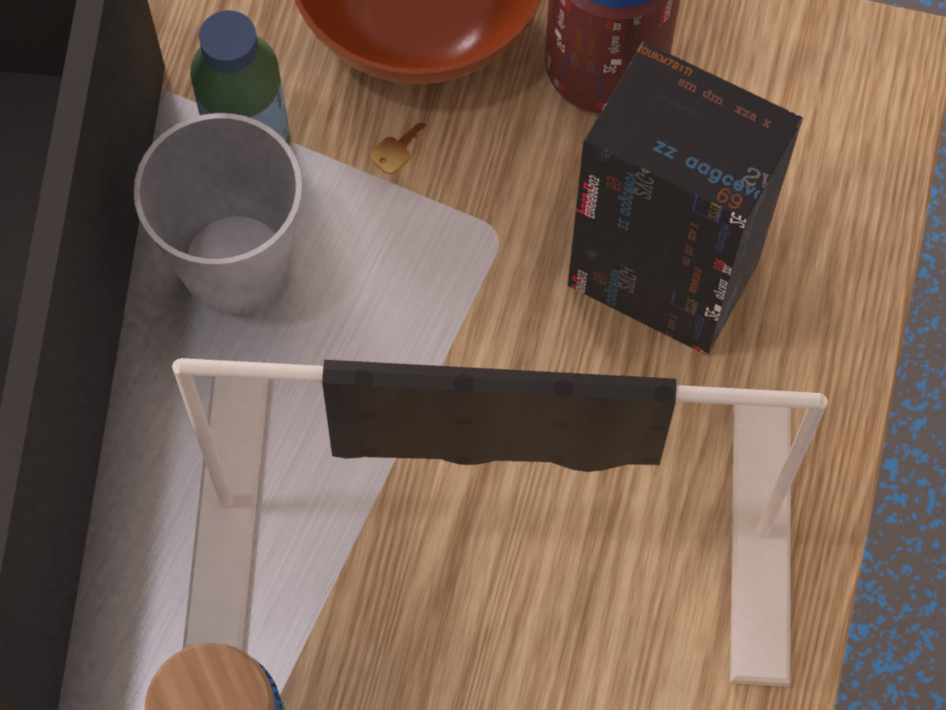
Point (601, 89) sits 121.2 centimeters from the camera.
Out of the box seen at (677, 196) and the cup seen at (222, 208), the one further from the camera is the cup.
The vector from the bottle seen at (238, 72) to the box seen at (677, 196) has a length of 25.2 centimeters.
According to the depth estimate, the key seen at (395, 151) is 123.2 centimeters from the camera.
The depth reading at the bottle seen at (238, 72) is 113.5 centimeters.
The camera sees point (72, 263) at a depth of 105.6 centimeters.
